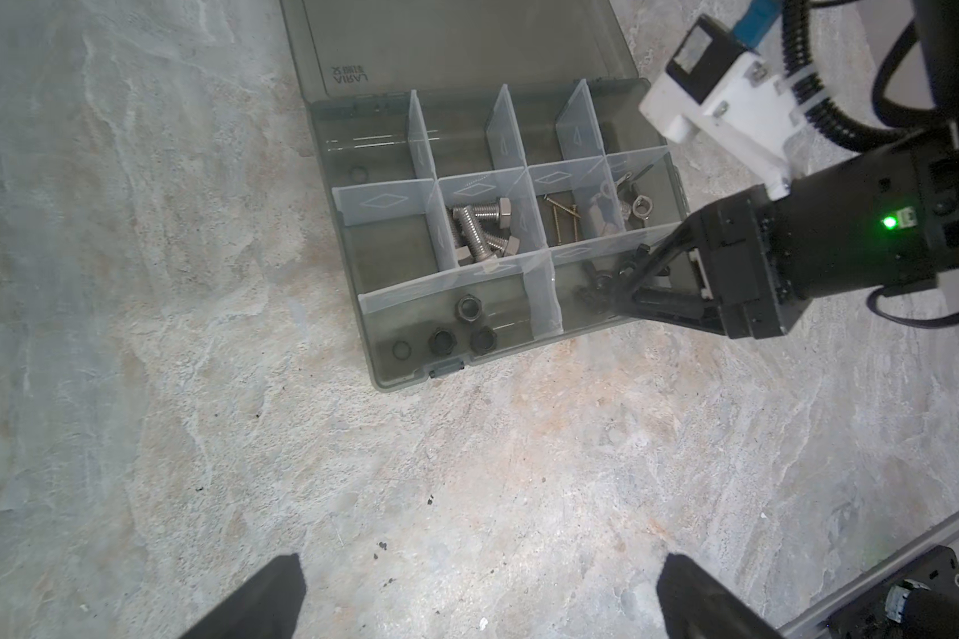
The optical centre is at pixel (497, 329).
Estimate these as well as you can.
What translation, in centimeters, carries the fingertip point onto the lid? Express it along the camera axes: x right, y down, z forward.
=> (-9.4, -30.7, 24.0)
